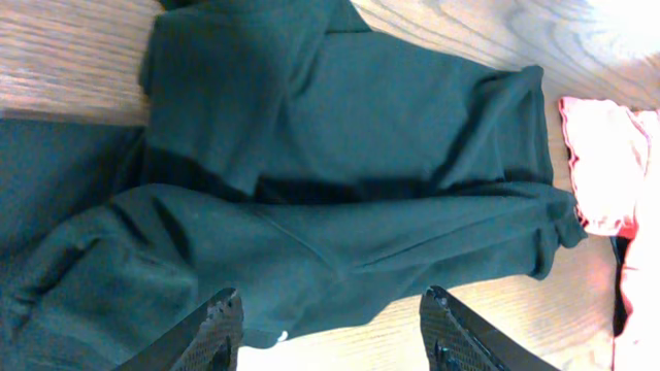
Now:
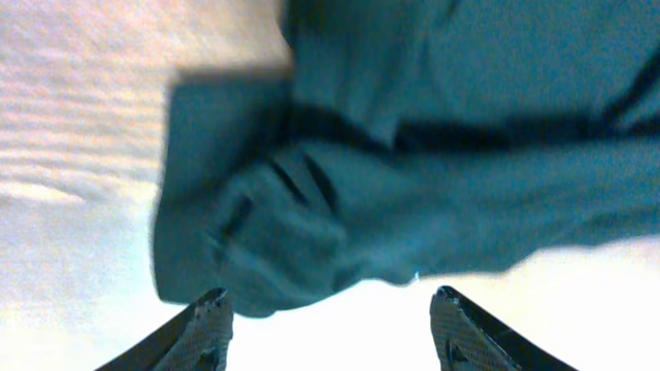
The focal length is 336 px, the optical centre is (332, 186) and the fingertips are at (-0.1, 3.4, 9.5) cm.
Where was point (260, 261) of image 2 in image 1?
[82, 324]
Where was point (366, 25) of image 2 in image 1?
[228, 85]
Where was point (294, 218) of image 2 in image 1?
[136, 268]
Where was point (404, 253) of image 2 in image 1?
[267, 304]
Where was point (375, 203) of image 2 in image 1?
[233, 250]
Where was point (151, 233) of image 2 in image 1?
out of view
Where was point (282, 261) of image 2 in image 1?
[113, 321]
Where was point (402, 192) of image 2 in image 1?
[261, 238]
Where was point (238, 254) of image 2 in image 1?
[52, 318]
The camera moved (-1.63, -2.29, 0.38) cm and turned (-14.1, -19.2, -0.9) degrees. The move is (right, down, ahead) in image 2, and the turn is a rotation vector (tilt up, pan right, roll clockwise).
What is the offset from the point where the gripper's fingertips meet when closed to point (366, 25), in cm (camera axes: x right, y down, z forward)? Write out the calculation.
Same point in image 1: (228, 85)
Lens distortion: small
With the camera's turn undone = (228, 85) rotated by (14.1, 19.2, 0.9) degrees = (342, -8)
Shift in y = -8 − 25 = -33 px
Pixels from centre = -8 − 186 = -194 px
Depth = (focal length × move down − pixels from centre × move ahead) ÷ shift = (336 × (-2.29) − (-194) × 0.38) ÷ (-33) = (-769.44 − (-73.72)) ÷ (-33) = -695.72 ÷ (-33) = 21.1 cm
Right of the camera = (x − centre x) × depth ÷ focal length = (366 − 332) × 21.1 ÷ 336 = 2.1 cm
Down from the camera = (y − centre y) × depth ÷ focal length = (25 − 186) × 21.1 ÷ 336 = -10.1 cm
From the fingertips = (right, down, depth) − fingertips = (2.1, -10.1, 21.1) − (-0.1, 3.4, 9.5) = (2.2, -13.5, 11.6) cm
Between the fingers? no
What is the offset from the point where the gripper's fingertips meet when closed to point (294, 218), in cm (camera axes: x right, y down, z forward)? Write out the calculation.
Same point in image 1: (136, 268)
Lens distortion: small
With the camera's turn undone = (136, 268) rotated by (14.1, 19.2, 0.9) degrees = (269, 177)
Shift in y = 177 − 218 = -41 px
Pixels from centre = 177 − 186 = -9 px
Depth = (focal length × move down − pixels from centre × move ahead) ÷ shift = (336 × (-2.29) − (-9) × 0.38) ÷ (-41) = (-769.44 − (-3.42)) ÷ (-41) = -766.02 ÷ (-41) = 18.7 cm
Right of the camera = (x − centre x) × depth ÷ focal length = (294 − 332) × 18.7 ÷ 336 = -2.1 cm
Down from the camera = (y − centre y) × depth ÷ focal length = (218 − 186) × 18.7 ÷ 336 = 1.8 cm
From the fingertips = (right, down, depth) − fingertips = (-2.1, 1.8, 18.7) − (-0.1, 3.4, 9.5) = (-2.0, -1.6, 9.2) cm
Between the fingers? no
